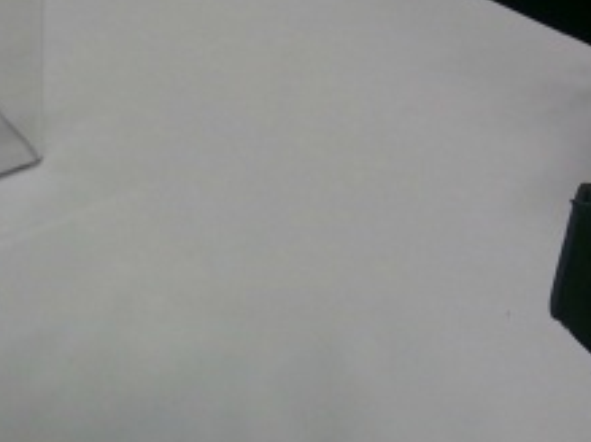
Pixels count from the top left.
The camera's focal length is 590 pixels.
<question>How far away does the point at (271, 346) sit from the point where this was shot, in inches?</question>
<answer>8.6 inches</answer>
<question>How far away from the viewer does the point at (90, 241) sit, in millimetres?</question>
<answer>229 millimetres</answer>
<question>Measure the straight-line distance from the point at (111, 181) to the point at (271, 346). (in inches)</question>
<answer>4.1 inches</answer>
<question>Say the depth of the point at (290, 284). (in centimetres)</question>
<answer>24.4 centimetres</answer>
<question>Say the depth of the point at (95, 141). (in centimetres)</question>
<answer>27.4 centimetres</answer>
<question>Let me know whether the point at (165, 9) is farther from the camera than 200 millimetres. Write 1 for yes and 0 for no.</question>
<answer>1</answer>
